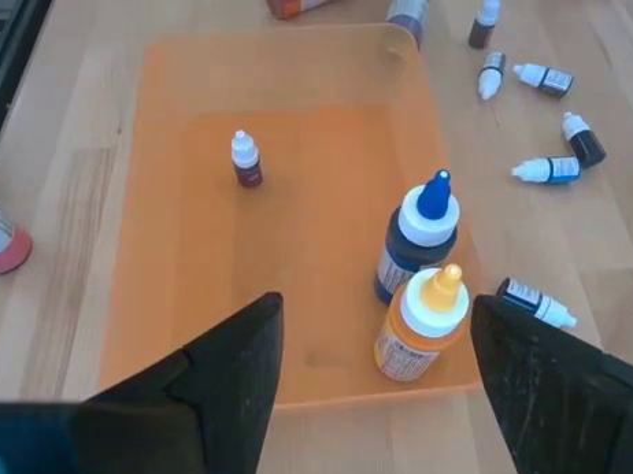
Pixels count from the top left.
Along the tool axis, the blue-capped bottle located at (421,240) sits beyond the tool tip by 10.3cm.
In the wrist camera view, aligning the jaws with the tiny dropper located at (244,159) takes a move of 7.6cm left and 0.5cm up.
To bring the tool in line with the blue-capped bottle located at (421,240), nudge it right.
